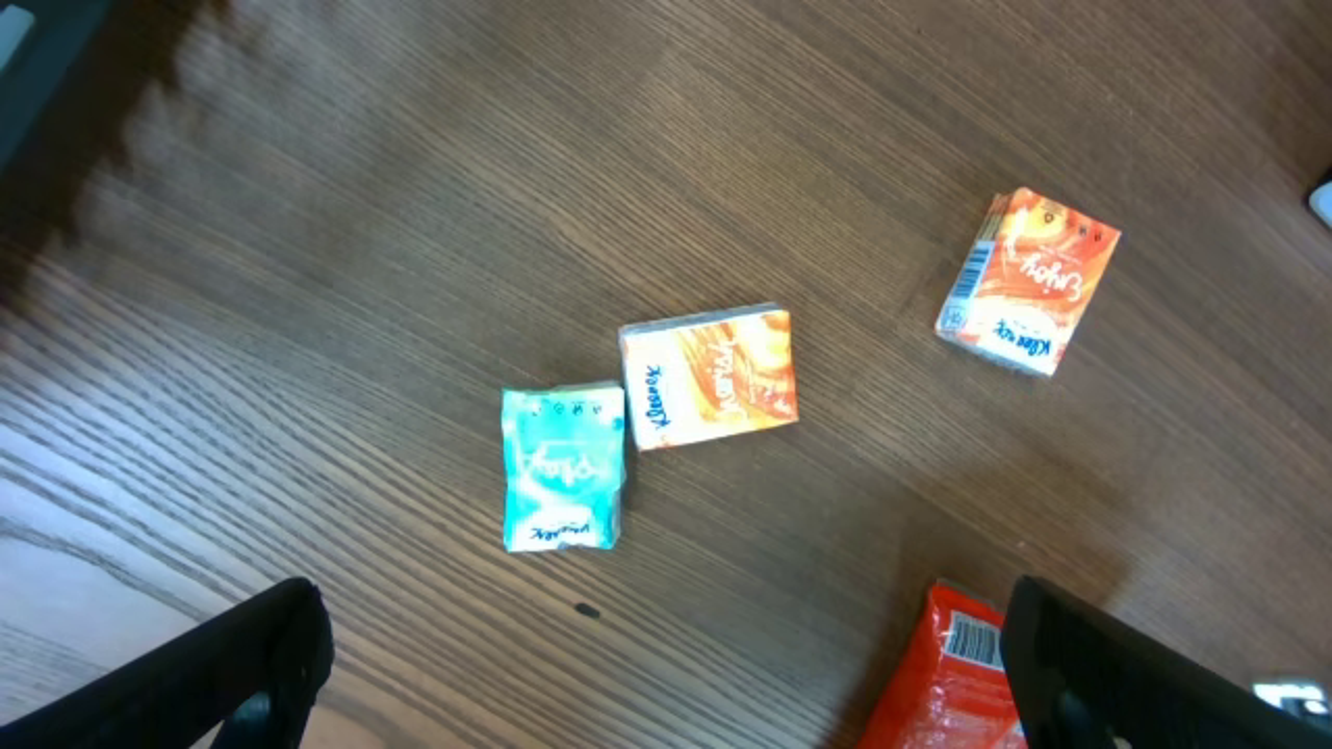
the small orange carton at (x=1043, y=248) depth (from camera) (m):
0.298
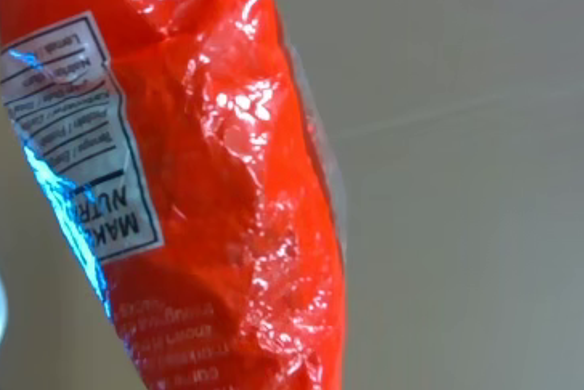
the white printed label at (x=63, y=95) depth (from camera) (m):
0.063
